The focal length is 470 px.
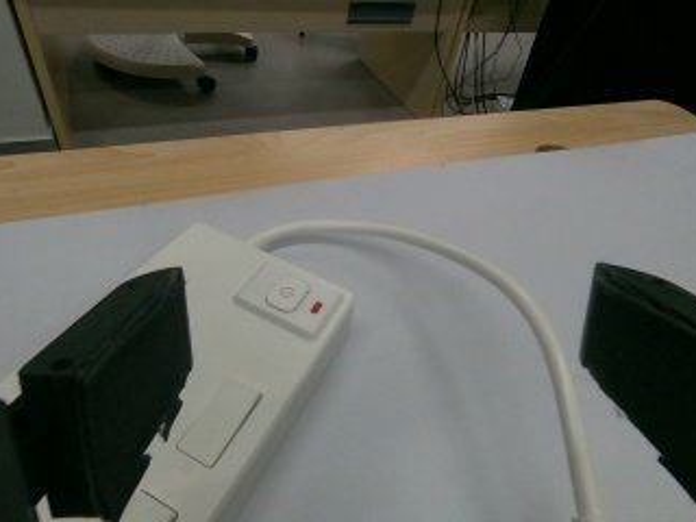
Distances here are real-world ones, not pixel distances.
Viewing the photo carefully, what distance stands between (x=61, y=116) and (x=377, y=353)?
1.305 m

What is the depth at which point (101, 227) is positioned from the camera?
0.242 m

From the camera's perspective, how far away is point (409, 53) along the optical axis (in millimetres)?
1703

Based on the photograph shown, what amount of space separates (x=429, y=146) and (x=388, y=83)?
161.5 centimetres

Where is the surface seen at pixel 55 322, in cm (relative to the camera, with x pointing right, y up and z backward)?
(-12.6, -2.7, -19.8)

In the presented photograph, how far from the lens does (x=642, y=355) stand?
0.262 feet

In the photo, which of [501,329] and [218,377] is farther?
[501,329]

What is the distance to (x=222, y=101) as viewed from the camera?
1618 mm

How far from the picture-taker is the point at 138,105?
4.960 ft

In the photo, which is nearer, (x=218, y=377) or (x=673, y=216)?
(x=218, y=377)

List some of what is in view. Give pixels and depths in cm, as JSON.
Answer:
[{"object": "white power strip", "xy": [249, 359], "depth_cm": 17.3}]

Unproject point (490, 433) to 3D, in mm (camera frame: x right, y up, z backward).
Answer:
(59, -71, -196)

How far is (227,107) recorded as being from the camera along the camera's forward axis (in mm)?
1591

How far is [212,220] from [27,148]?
4.040 ft

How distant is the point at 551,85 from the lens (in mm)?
1369

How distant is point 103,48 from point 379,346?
172.7cm

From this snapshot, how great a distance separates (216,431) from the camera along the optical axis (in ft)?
0.496

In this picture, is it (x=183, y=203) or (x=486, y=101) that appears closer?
(x=183, y=203)
